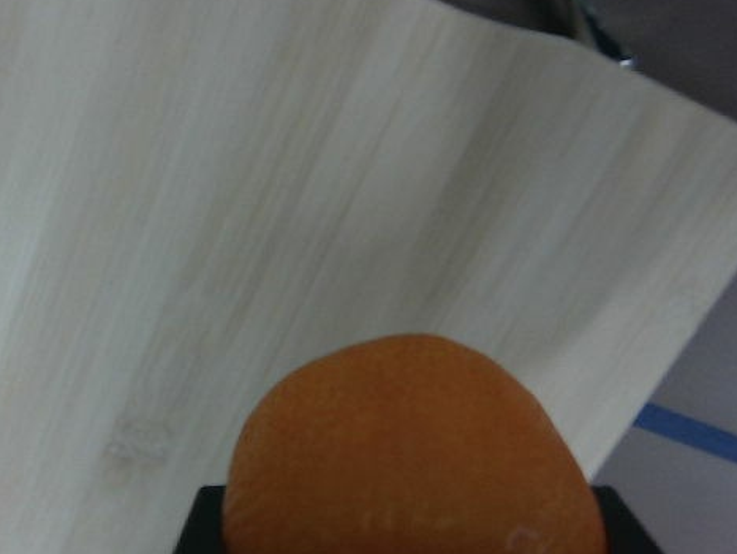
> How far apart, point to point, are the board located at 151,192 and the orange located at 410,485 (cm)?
11.5
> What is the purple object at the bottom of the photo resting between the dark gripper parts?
It is not purple; it is a rounded orange object.
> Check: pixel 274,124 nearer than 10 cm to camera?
No
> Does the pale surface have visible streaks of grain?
Yes, it does.
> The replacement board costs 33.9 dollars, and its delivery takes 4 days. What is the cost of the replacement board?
33.9 dollars
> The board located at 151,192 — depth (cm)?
19.5
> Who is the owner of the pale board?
The photo cannot show that.
